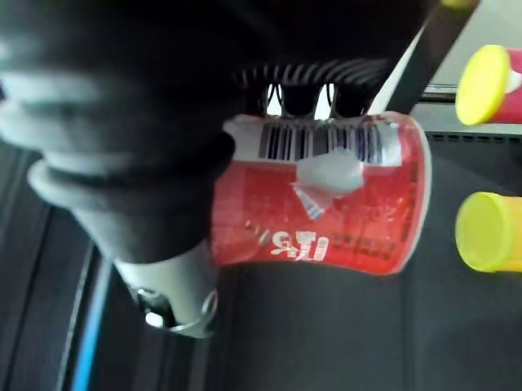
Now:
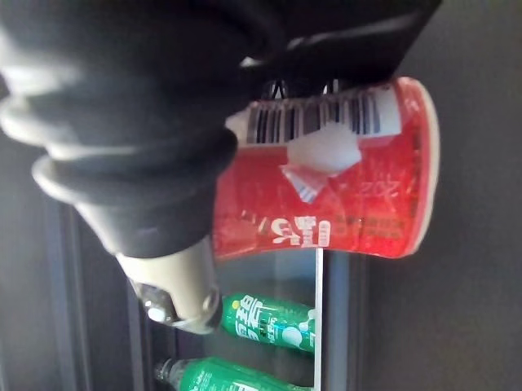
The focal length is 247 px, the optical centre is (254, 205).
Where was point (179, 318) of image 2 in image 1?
on the gripper
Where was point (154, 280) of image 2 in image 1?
on the gripper
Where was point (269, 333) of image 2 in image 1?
out of view
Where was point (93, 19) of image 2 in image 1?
on the gripper
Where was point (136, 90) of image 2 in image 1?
on the gripper
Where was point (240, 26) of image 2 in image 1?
on the gripper
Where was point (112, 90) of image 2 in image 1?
on the gripper
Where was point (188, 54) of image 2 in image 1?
on the gripper
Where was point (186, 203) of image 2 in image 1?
on the gripper
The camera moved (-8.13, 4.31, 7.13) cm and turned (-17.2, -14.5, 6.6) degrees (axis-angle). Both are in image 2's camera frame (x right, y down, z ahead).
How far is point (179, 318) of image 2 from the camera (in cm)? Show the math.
In image 1: it moves with the camera, so can't triangulate
Estimated depth ~ 8.5 cm
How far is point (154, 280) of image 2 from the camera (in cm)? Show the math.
In image 1: it moves with the camera, so can't triangulate
Estimated depth ~ 7.6 cm
